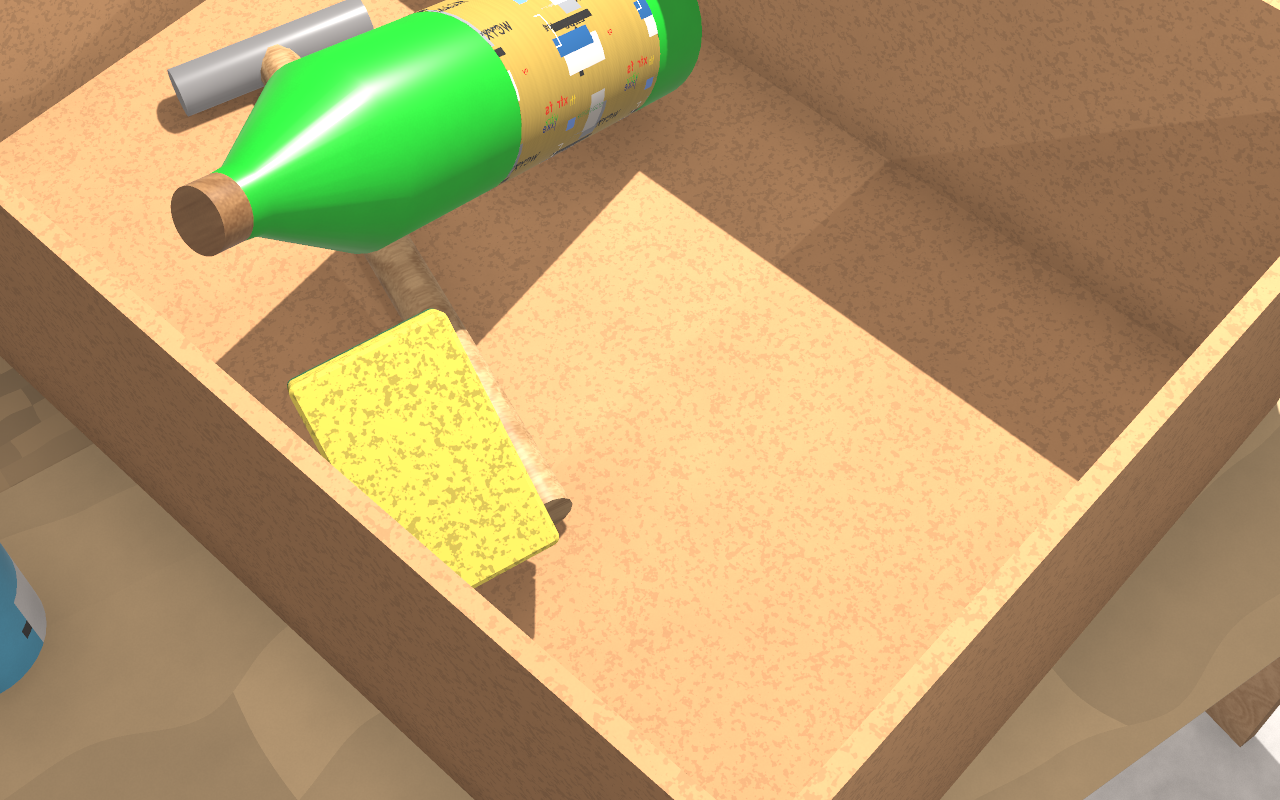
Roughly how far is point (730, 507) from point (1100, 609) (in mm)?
172

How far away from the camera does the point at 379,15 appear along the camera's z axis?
37.87 inches

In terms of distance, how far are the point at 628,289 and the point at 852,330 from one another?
0.114 meters

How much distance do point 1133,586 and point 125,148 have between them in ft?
1.844

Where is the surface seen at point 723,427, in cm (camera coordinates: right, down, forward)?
(4.0, 1.3, 81.6)

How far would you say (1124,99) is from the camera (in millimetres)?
751

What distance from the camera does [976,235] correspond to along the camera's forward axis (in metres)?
0.875

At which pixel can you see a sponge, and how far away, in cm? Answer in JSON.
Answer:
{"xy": [427, 446], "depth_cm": 71.6}

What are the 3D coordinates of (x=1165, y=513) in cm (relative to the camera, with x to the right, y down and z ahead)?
(22.6, 4.9, 73.2)

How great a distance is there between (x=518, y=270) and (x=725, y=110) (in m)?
0.152

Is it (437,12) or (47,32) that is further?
(47,32)

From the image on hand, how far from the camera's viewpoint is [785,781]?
2.369 ft

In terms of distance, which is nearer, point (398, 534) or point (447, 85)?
point (398, 534)

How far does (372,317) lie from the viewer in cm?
85.2

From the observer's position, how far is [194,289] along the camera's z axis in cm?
86.2

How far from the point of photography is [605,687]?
746mm

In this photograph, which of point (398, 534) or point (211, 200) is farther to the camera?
point (211, 200)

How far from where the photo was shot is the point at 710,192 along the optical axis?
0.892 metres
